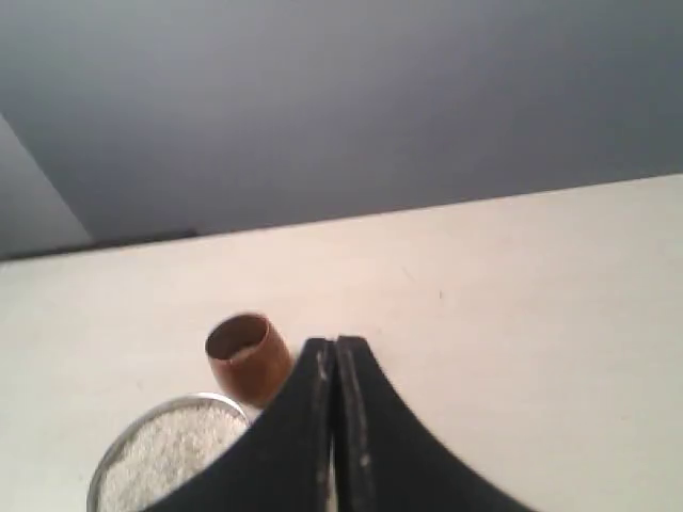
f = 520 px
Query: Estimate depth: the point at (260, 364). Tell me briefly.
Result: I'd say 485 millimetres.
Query: Would you say the point at (455, 175) or the point at (231, 390) is farther from the camera? Tell me briefly.
Result: That would be the point at (455, 175).
Query: how far is the point at (162, 204) from the point at (260, 364) in real life
Tell me briefly.
Result: Approximately 705 millimetres.
Query: Depth comparison between the point at (680, 341) and the point at (162, 204): which is farther? Tell me briefly.
Result: That's the point at (162, 204).
Query: how far behind the point at (342, 304), depth-wise, is the point at (296, 242)? Tell me briefly.
Result: Close to 135 millimetres.
Query: how far apart the point at (296, 242) and the point at (680, 341)
Tell me briefly.
Result: Somewhere around 470 millimetres.
